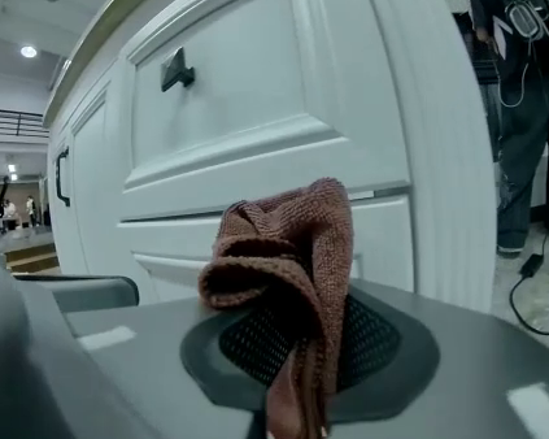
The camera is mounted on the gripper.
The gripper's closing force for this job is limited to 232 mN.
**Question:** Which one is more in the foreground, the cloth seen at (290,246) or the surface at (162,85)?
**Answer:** the cloth seen at (290,246)

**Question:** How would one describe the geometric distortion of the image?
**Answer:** Strong wide-angle curvature

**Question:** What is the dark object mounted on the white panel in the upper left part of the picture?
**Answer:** It is a dark drawer knob.

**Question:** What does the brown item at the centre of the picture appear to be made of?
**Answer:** Textured, towel-like fabric

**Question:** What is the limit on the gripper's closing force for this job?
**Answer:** The closing force is limited to 232 mN.

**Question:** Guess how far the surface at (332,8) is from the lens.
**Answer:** around 7.6 cm

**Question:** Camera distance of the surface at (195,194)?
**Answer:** around 14.7 cm

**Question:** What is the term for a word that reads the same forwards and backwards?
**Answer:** A palindrome

